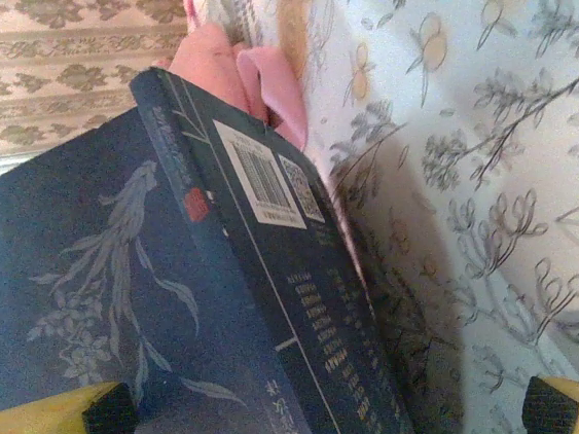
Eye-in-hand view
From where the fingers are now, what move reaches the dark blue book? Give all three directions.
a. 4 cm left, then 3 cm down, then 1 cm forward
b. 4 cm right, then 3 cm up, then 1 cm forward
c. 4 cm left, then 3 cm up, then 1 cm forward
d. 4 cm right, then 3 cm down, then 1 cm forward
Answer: c
